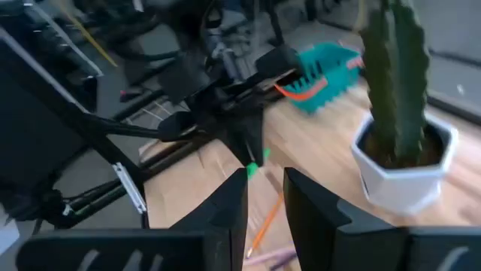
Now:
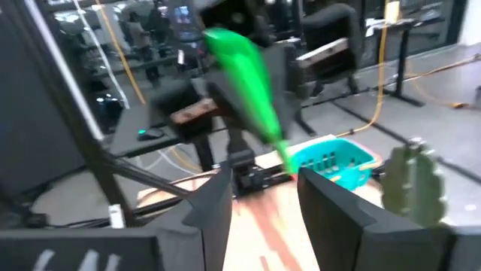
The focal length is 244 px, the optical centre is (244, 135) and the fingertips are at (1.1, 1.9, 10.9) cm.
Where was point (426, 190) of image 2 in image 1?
[408, 49]
